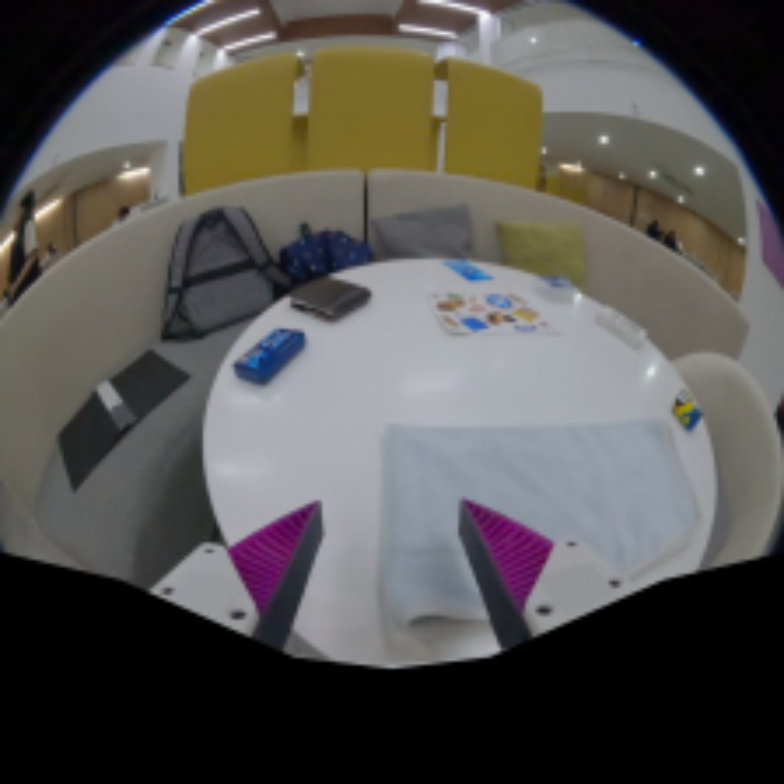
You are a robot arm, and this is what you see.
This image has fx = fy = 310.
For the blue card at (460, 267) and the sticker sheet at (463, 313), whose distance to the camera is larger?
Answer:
the blue card
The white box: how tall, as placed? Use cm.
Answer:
2.5cm
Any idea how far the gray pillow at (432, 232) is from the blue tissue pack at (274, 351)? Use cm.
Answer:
97.4cm
